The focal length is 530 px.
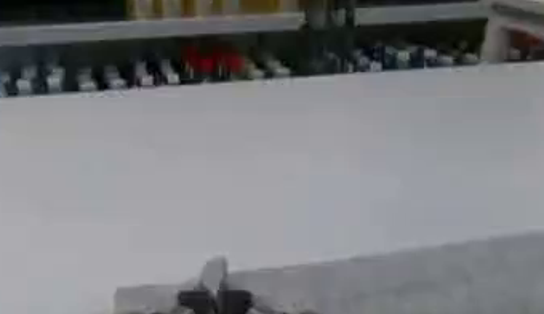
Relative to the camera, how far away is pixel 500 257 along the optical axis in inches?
11.63

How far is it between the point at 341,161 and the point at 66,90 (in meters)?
1.029

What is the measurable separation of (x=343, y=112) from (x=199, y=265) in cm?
27.0

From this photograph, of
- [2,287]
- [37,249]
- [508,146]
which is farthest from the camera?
[508,146]

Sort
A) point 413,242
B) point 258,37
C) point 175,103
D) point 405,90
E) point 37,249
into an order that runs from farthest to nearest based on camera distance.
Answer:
point 258,37 → point 405,90 → point 175,103 → point 413,242 → point 37,249

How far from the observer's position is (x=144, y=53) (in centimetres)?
147.4

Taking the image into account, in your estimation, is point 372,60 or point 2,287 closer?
point 2,287

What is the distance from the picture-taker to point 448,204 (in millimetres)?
357

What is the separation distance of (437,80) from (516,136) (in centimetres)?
15.3

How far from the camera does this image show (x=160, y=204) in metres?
0.330

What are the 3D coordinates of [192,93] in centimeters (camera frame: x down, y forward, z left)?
(-6.4, 53.4, 8.2)

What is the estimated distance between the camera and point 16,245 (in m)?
0.278

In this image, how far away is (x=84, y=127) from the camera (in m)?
0.441

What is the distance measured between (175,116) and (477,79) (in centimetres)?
34.3

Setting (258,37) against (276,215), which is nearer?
(276,215)

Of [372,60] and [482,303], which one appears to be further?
[372,60]

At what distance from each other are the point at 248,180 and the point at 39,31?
96.4cm

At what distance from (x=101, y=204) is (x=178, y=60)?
1.170 metres

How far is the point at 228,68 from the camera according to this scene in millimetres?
1359

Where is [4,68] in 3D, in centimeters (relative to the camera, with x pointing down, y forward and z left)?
(-24.1, 132.8, 71.9)

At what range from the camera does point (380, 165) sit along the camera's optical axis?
404 mm

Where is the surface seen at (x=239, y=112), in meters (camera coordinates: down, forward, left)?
(-0.040, 0.492, 0.032)

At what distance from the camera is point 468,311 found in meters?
0.253
